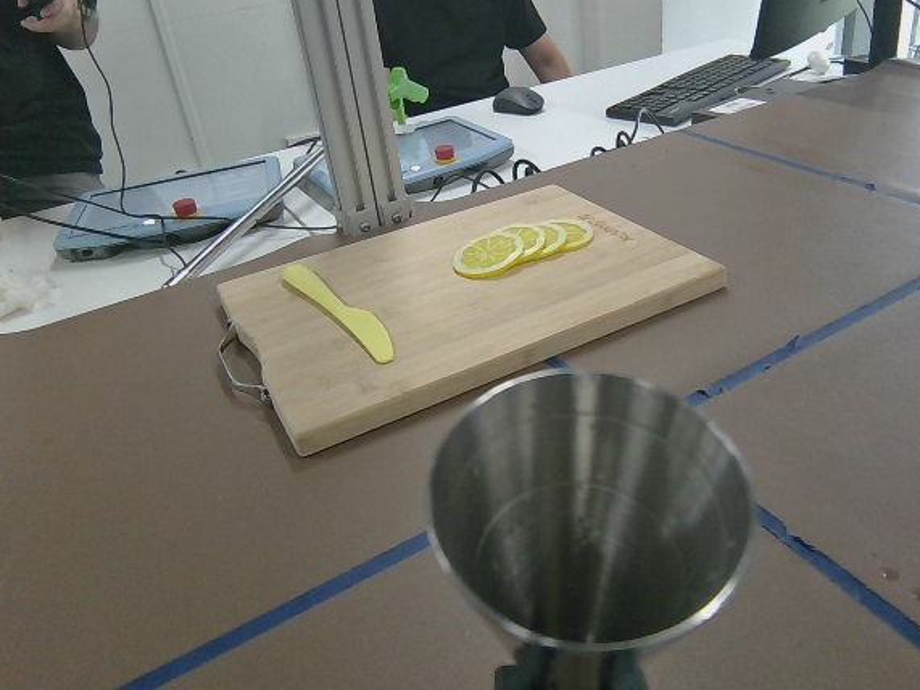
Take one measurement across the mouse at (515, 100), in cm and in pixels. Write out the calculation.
Real span ≈ 9.5 cm
Edges: (493, 100), (543, 100)
Span in pixels = 543 - 493 = 50 px
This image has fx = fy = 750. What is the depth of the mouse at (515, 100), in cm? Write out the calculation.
Depth = focal length · real span / span in pixels = 750 · 9.5 / 50 = 142.5 cm
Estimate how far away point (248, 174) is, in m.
1.123
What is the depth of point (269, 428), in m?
0.464
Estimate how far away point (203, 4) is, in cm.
226.8
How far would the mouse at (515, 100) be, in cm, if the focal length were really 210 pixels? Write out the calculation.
Depth = focal length · real span / span in pixels = 210 · 9.5 / 50 = 39.9 cm
